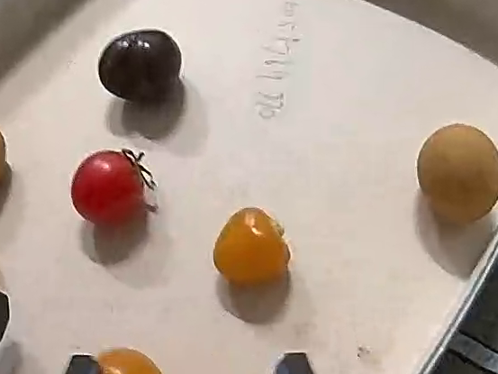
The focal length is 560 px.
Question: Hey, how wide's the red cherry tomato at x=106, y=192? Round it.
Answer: 1 inch.

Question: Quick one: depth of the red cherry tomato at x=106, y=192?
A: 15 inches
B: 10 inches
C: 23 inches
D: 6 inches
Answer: D

